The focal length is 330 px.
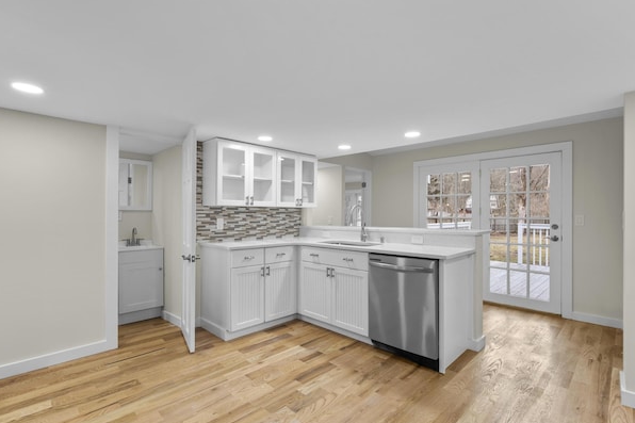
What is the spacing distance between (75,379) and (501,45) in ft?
11.5

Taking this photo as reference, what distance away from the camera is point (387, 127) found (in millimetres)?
3176

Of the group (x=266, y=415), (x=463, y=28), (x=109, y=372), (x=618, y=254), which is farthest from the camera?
(x=618, y=254)

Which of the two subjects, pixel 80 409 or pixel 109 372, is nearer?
pixel 80 409

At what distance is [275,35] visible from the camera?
1540mm

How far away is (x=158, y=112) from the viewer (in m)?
2.65

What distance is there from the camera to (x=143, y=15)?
1.36 metres

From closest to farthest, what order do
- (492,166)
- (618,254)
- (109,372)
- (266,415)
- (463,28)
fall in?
1. (463,28)
2. (266,415)
3. (109,372)
4. (618,254)
5. (492,166)

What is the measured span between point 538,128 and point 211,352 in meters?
4.53

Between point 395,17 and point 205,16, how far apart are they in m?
0.79

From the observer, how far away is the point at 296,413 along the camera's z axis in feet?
6.79

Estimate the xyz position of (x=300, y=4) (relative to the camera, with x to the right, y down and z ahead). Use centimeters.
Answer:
(-7, -81, 132)

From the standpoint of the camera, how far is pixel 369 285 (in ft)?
10.0

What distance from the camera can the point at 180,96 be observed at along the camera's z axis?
7.57ft

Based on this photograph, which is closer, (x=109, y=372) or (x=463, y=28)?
(x=463, y=28)

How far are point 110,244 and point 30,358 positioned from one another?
1.03 m

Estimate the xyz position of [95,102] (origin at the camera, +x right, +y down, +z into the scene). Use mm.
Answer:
(-1610, -785, 2393)

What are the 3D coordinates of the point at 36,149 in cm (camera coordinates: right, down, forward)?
(-225, -49, 263)

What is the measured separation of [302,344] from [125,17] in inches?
110

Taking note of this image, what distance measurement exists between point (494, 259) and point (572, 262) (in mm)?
846

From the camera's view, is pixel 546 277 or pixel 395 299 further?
pixel 546 277

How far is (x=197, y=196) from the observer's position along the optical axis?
12.1 ft

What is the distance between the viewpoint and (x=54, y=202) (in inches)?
107
